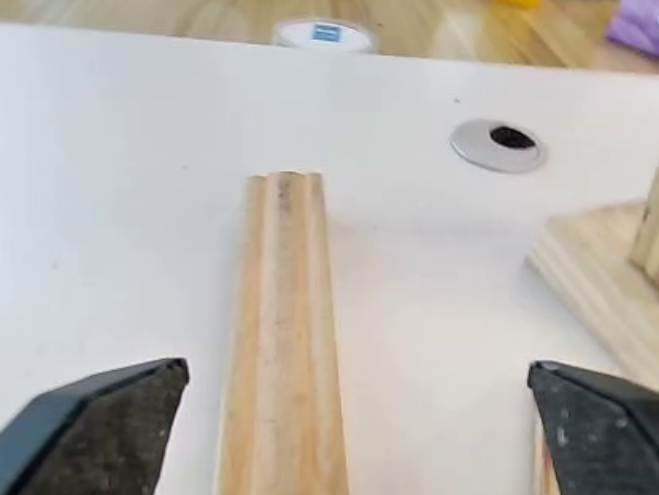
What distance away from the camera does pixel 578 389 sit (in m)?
0.076

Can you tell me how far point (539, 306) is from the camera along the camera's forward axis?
0.719 feet

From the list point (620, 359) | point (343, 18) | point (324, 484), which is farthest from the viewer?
point (343, 18)

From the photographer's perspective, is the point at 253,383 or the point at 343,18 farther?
the point at 343,18

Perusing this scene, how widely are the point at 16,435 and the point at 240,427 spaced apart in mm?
85

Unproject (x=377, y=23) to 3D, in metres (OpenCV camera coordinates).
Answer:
(0.052, -0.237, 0.564)

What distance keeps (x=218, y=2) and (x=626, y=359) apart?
20.26 inches

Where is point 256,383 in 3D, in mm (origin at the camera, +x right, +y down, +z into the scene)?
(-23, 43, 150)

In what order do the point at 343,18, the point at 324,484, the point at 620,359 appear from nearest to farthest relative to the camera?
the point at 324,484, the point at 620,359, the point at 343,18

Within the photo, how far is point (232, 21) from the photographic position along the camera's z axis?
0.508 m

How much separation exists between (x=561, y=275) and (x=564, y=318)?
2.0cm

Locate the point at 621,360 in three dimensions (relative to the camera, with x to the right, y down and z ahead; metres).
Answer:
(0.119, 0.046, 0.188)

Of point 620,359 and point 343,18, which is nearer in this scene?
point 620,359

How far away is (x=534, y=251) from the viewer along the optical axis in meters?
0.239

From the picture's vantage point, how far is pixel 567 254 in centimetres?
21.6

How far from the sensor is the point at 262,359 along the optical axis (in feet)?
0.515

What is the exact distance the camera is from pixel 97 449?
6.5 cm

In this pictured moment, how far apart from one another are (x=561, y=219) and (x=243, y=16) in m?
0.408

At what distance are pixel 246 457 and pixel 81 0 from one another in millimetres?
492

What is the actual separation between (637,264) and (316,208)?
0.455ft

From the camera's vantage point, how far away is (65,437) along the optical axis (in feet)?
0.196

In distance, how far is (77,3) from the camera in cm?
47.9
